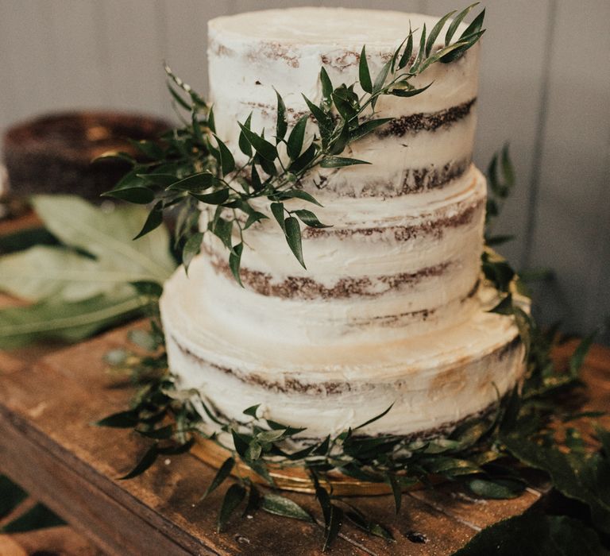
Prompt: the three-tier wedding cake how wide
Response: 21.4 cm.

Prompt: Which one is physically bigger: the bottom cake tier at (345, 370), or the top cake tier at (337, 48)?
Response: The bottom cake tier.

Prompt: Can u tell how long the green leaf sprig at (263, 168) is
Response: 26.7 cm.

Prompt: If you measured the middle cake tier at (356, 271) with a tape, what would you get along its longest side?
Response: 20.6 cm.

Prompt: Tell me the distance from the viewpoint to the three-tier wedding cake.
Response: 78.5 cm.

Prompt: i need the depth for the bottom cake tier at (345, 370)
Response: 78.7 cm.

